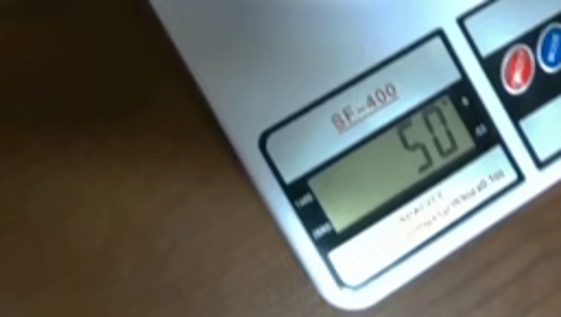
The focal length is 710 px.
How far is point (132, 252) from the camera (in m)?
0.22
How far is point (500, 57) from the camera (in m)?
0.23
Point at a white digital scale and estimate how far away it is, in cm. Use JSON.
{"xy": [431, 47], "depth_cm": 22.3}
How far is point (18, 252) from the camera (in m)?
0.22
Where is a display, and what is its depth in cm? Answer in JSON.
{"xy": [426, 143], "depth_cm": 22.0}
